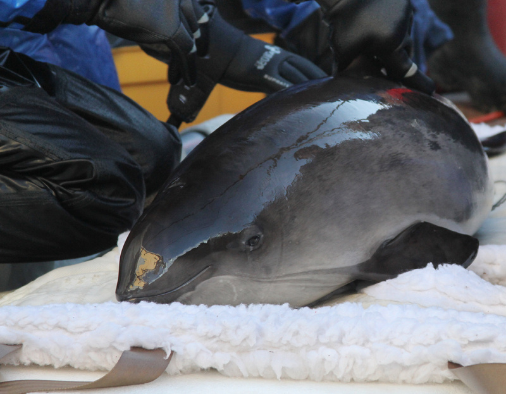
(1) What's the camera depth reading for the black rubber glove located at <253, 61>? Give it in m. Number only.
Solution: 1.3
